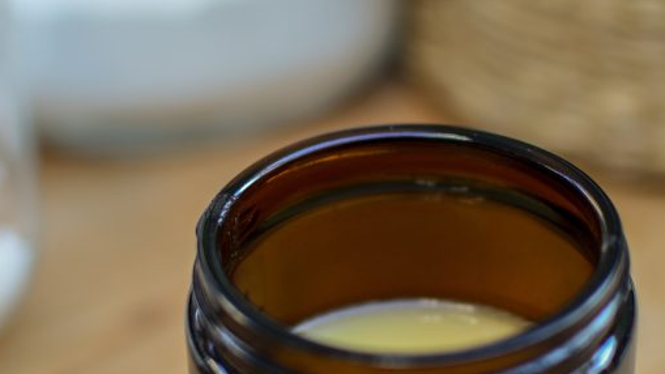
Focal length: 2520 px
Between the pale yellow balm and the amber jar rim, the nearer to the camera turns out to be the amber jar rim.
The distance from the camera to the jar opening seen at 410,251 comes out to 17 inches.
